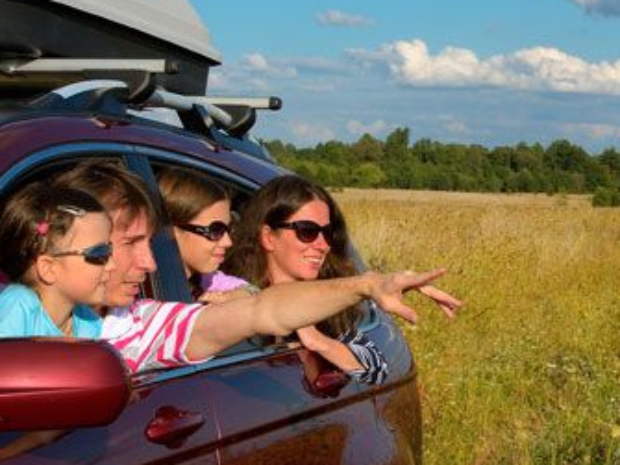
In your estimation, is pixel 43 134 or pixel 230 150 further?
pixel 230 150

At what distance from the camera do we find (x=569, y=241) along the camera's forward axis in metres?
25.2

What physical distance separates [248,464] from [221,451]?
141mm

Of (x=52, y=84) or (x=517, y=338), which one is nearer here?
(x=52, y=84)

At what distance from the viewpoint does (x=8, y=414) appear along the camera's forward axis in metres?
2.47

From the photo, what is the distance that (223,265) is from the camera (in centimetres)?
477

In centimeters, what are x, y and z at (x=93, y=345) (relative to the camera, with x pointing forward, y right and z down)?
(257, -37, 19)

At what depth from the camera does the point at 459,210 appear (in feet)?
106

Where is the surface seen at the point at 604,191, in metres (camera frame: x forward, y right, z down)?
(57.29, 11.59, -1.60)

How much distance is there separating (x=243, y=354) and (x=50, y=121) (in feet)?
2.64

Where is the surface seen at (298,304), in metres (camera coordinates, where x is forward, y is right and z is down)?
(3.33, -0.02, 0.16)

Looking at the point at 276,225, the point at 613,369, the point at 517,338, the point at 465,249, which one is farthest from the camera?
the point at 465,249

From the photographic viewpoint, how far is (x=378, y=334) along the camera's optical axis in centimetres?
486

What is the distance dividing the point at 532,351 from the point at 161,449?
29.4 ft

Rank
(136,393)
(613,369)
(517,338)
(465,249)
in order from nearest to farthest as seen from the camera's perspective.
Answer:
1. (136,393)
2. (613,369)
3. (517,338)
4. (465,249)

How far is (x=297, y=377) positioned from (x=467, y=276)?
12.2 m

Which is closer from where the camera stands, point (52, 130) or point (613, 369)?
point (52, 130)

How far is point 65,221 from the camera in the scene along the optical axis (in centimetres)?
321

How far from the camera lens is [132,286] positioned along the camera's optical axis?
11.3ft

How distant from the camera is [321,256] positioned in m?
4.35

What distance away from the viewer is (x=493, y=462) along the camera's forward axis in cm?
728

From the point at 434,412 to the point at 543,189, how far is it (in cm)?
6827

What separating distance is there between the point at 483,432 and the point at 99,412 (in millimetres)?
6121
